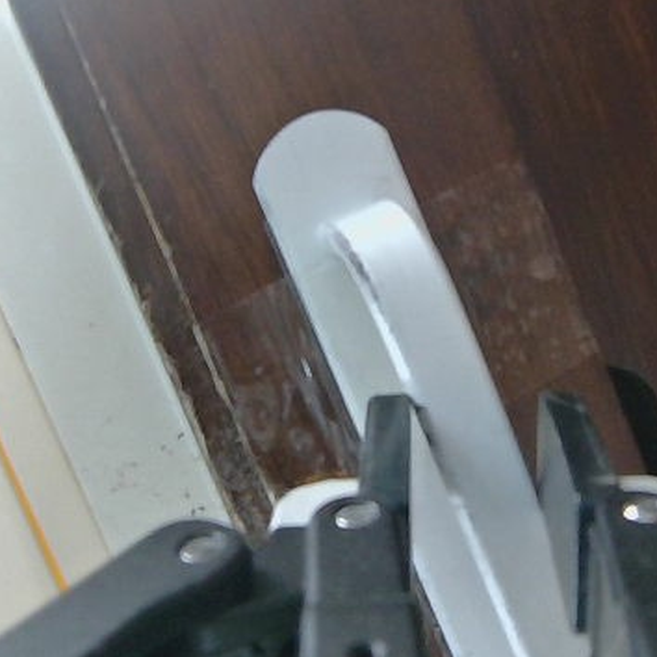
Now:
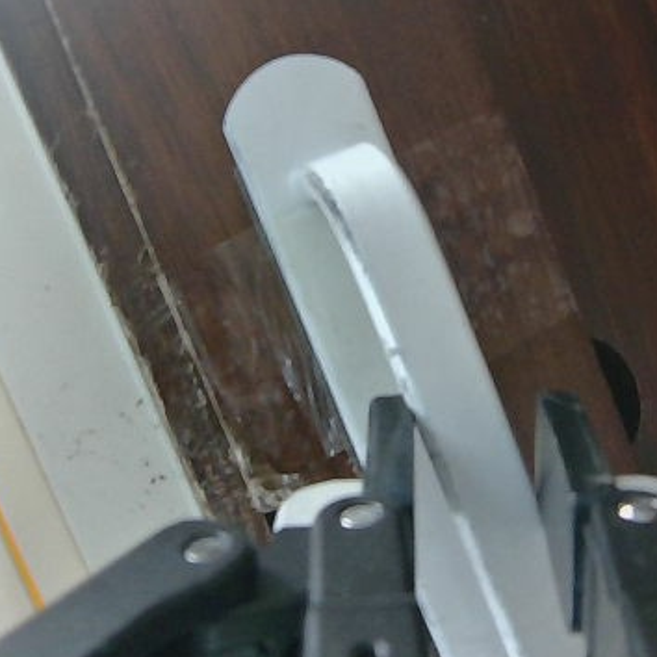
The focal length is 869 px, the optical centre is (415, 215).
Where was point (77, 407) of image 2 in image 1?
[119, 440]
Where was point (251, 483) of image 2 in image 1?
hidden
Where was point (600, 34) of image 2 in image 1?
[629, 68]
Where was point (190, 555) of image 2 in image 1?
on the gripper
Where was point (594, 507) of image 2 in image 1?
on the gripper
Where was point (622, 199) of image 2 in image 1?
[651, 231]
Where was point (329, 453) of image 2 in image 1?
hidden
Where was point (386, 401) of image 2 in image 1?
on the gripper
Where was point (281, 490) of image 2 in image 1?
hidden
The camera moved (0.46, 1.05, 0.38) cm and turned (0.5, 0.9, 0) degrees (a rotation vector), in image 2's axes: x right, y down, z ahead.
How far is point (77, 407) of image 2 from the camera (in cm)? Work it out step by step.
Match in image 1: (119, 440)
Lens distortion: small
With the camera's turn undone = (119, 440) rotated by (-0.5, -0.9, 0) degrees = (103, 449)
Parallax in y = 449 - 407 = 42 px
Pixels from centre = 449 - 215 = 234 px
Depth = (focal length * move down - pixels from centre * move ahead) / parallax = (869 * 1.05 - 234 * 0.38) / 42 = (912.45 - 88.92) / 42 = 823.53 / 42 = 19.6 cm
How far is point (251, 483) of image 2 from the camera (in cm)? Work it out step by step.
Match in image 1: hidden, so can't triangulate
Depth: about 19.7 cm
